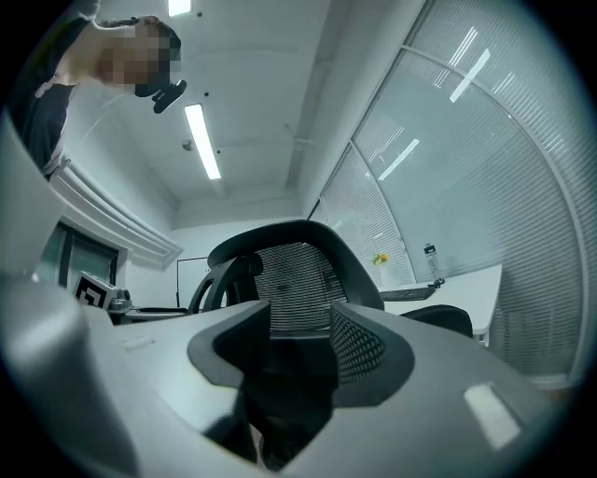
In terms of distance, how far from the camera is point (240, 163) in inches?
101.48

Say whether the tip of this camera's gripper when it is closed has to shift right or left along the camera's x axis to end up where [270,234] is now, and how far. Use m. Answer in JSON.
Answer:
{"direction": "left", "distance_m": 0.029}

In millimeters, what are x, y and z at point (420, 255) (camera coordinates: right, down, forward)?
(909, 155, 851)

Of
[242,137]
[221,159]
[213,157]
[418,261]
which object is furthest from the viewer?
[221,159]

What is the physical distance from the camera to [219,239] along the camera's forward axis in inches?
107.23

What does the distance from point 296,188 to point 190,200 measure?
2.665 metres

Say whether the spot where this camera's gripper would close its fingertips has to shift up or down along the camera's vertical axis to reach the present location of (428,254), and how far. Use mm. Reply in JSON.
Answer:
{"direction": "down", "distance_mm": 71}

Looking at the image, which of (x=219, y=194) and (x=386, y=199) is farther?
(x=219, y=194)

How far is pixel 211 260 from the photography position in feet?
0.775

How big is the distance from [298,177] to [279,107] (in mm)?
1701

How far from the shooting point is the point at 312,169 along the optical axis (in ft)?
8.015

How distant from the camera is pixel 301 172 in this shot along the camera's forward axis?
9.811ft

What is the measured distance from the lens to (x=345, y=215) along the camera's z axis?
1750 mm

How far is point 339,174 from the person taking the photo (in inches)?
68.70

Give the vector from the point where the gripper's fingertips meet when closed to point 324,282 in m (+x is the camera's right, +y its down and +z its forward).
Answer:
(0.044, 0.015, 0.085)

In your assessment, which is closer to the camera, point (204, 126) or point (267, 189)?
point (204, 126)

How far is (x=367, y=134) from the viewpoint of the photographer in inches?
44.72

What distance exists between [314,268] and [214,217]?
3.314 metres

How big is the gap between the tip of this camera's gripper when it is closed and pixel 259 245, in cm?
10.3

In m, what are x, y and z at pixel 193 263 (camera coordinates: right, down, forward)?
(-1.883, 0.528, 2.174)

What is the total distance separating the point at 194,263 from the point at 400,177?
3113 mm

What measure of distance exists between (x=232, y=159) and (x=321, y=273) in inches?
118.98

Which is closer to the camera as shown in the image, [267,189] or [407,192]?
[407,192]

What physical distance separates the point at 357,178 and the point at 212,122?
228.3 centimetres

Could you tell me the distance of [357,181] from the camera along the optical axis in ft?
4.712

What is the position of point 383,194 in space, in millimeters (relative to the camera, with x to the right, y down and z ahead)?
(768, -357, 1125)

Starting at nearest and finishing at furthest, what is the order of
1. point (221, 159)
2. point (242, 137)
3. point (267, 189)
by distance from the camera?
point (242, 137) → point (221, 159) → point (267, 189)
